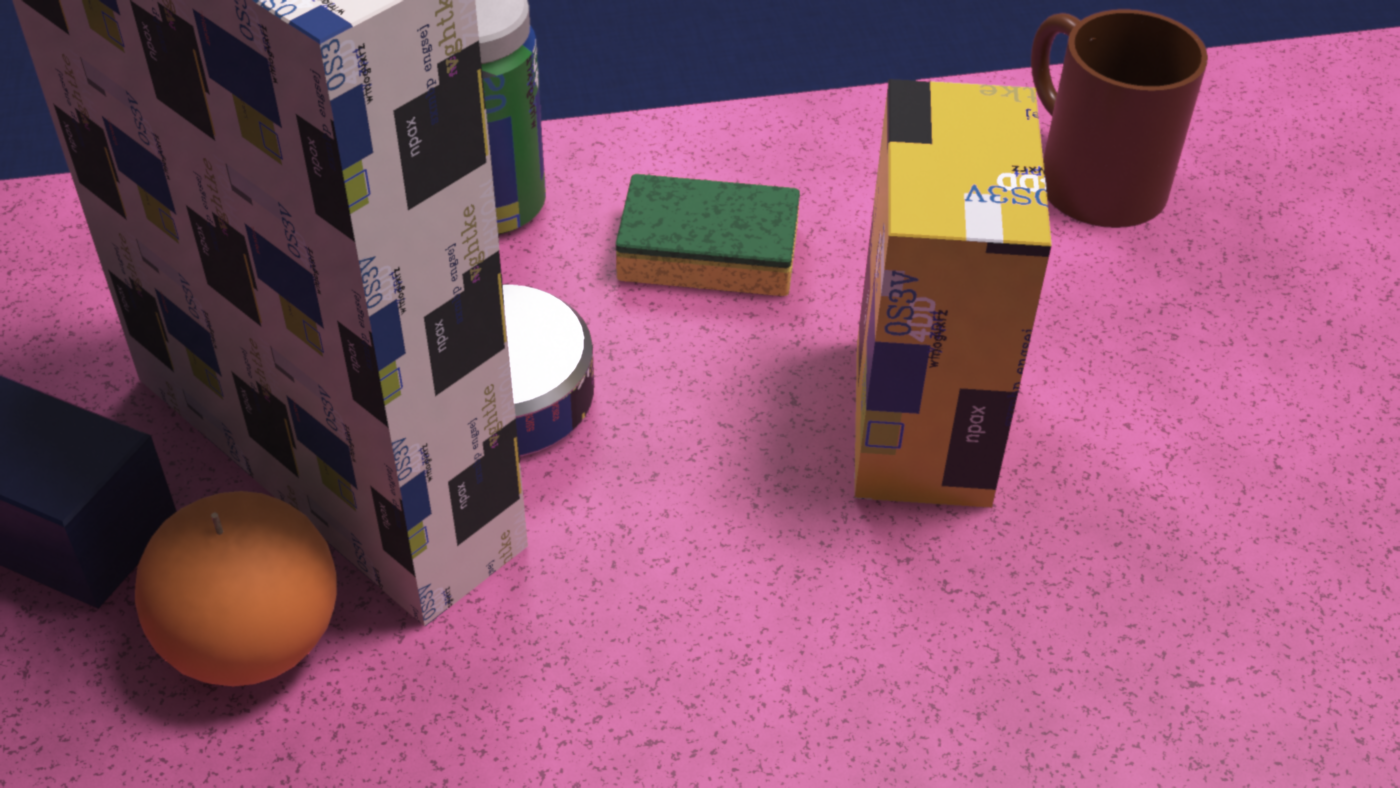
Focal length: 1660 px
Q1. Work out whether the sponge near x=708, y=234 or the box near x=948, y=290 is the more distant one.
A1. The sponge.

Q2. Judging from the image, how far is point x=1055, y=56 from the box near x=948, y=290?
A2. 1.643 m.

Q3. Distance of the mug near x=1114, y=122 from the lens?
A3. 0.818 m.

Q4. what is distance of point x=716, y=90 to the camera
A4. 2.126 m.

